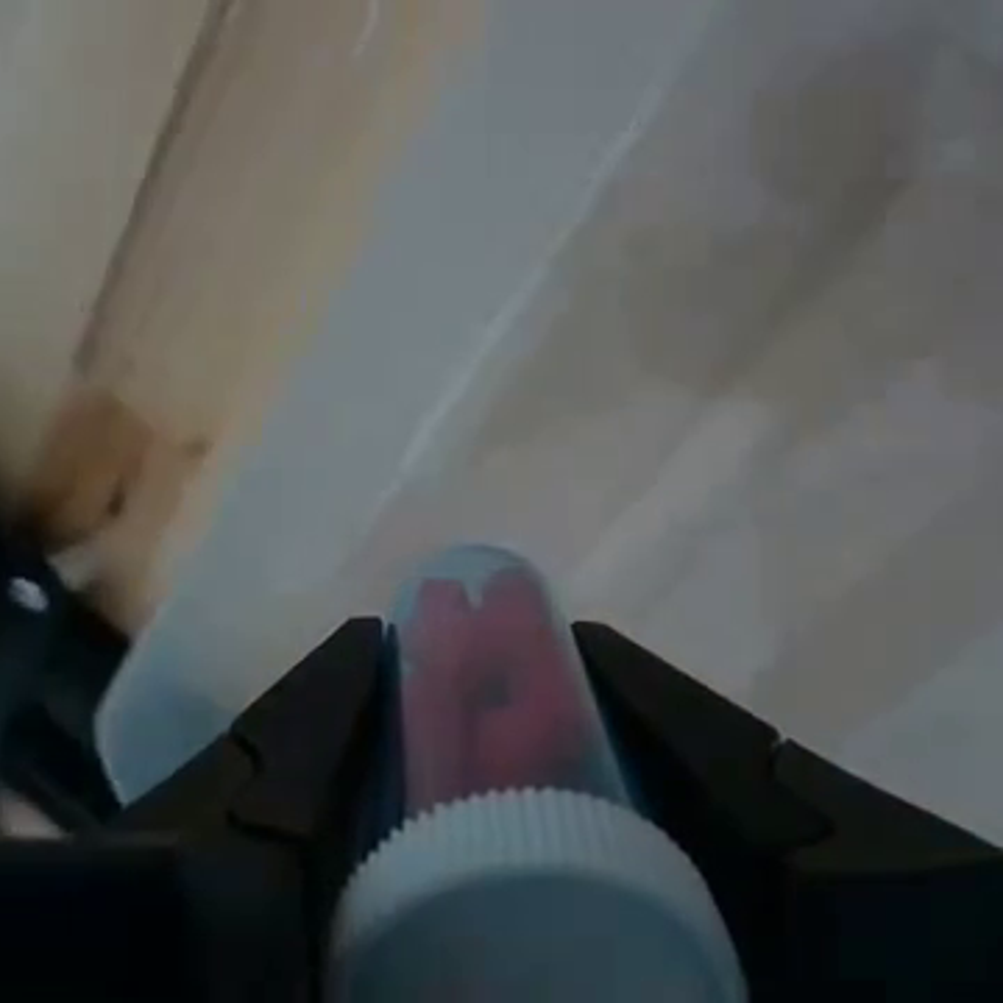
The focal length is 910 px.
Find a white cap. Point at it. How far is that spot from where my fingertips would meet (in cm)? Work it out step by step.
Where the fingertips would meet: at (485, 668), depth ≈ 11.0 cm
White cap: at (527, 895), depth ≈ 5.2 cm
Forward = object depth - fingertip depth = 5.2 - 11.0 = -5.8 cm
Right of the fingertips ≈ -0.3 cm
Down from the fingertips ≈ 0.3 cm
Distance = √(forward² + right² + down²) = √((-5.8)² + (-0.3)² + 0.3²) = 5.8 cm
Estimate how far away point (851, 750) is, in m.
0.203
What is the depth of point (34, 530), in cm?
27.8
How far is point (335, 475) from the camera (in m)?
0.229
